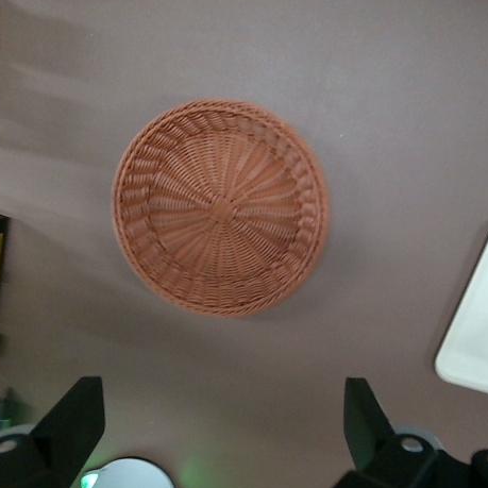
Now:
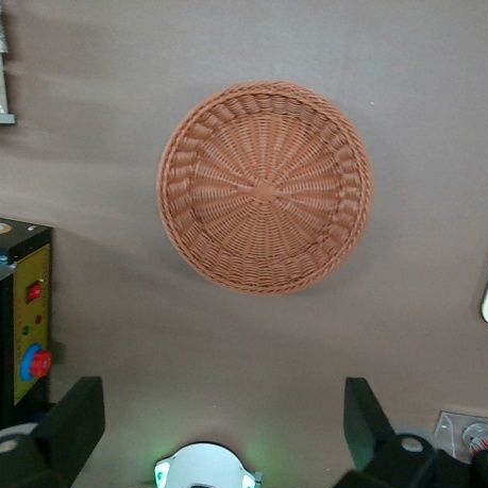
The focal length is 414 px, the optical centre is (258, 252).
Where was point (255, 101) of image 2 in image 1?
[221, 118]
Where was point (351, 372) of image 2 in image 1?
[294, 407]
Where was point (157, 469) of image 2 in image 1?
[84, 479]
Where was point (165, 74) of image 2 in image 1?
[137, 81]
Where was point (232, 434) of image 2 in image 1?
[167, 453]
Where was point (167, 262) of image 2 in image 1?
[119, 268]
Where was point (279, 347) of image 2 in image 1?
[223, 370]
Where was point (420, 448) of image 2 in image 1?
on the gripper
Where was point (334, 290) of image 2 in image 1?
[285, 320]
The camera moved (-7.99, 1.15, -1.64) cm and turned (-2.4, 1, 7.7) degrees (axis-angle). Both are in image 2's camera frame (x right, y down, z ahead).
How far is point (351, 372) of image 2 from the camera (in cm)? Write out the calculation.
Same point in image 1: (294, 407)
Lens distortion: small
Corrected for the turn = (294, 407) rotated by (2.4, -1, -7.7) degrees = (305, 382)
Shift in x = 305 - 351 = -46 px
Pixels from centre = 305 - 258 = 47 px
Depth = (focal length * move right - pixels from centre * move ahead) / shift = (414 * (-7.99) - 47 * (-1.64)) / (-46) = (-3307.86 - (-77.08)) / (-46) = -3230.78 / (-46) = 70.2 cm
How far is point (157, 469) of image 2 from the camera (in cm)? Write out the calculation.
Same point in image 1: (84, 479)
Lens distortion: small
Corrected for the turn = (84, 479) rotated by (2.4, -1, -7.7) degrees = (110, 480)
Shift in x = 110 - 157 = -47 px
Pixels from centre = 110 - 258 = -148 px
Depth = (focal length * move right - pixels from centre * move ahead) / shift = (414 * (-7.99) - (-148) * (-1.64)) / (-47) = (-3307.86 - 242.72) / (-47) = -3550.58 / (-47) = 75.5 cm
